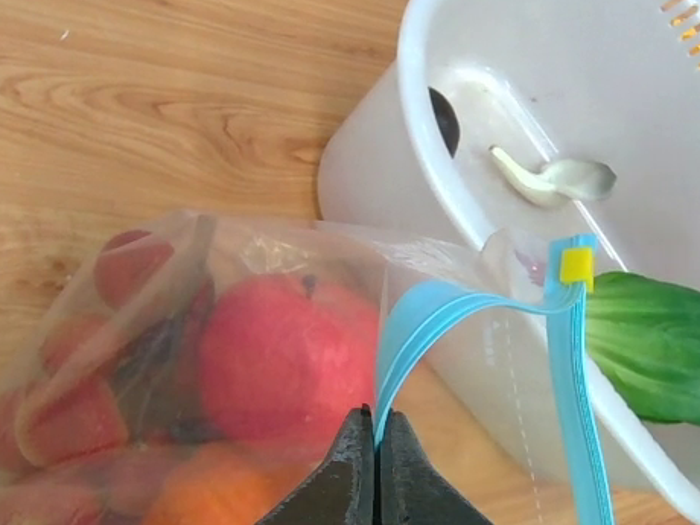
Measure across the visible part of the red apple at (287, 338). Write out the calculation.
True span ≈ 6.3 cm
Edges: (282, 446), (291, 275)
Span in pixels = sqrt((291 - 282)^2 + (446 - 275)^2) = 171 px
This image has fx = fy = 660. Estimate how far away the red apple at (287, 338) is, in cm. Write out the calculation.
Depth = focal length * true span / span in pixels = 660 * 6.3 / 171 = 24.3 cm
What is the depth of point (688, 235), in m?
0.518
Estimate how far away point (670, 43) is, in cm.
44.0
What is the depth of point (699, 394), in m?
0.390
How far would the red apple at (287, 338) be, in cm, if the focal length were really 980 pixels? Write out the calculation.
Depth = focal length * true span / span in pixels = 980 * 6.3 / 171 = 36.1 cm
